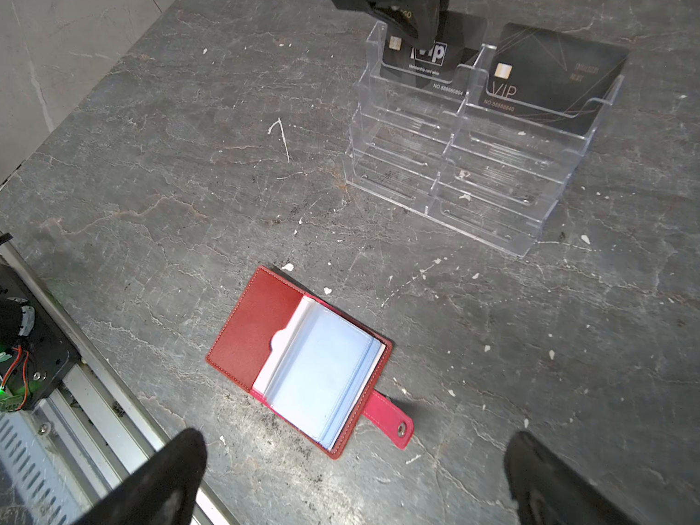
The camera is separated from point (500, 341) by 26.7 cm.
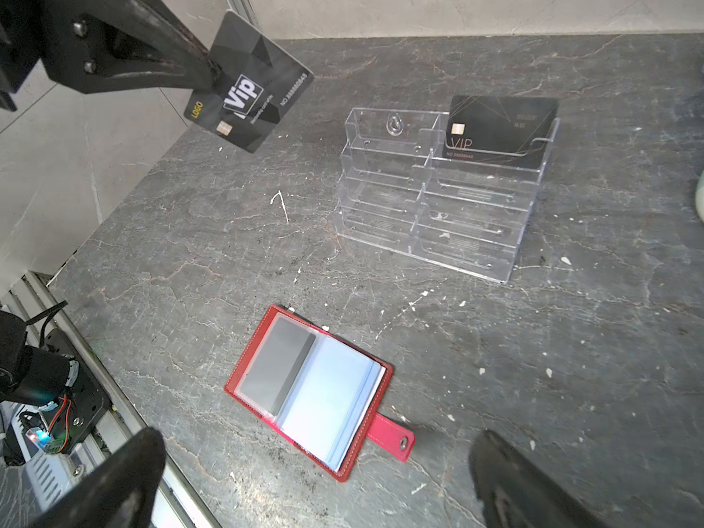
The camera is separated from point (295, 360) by 33.2 cm.
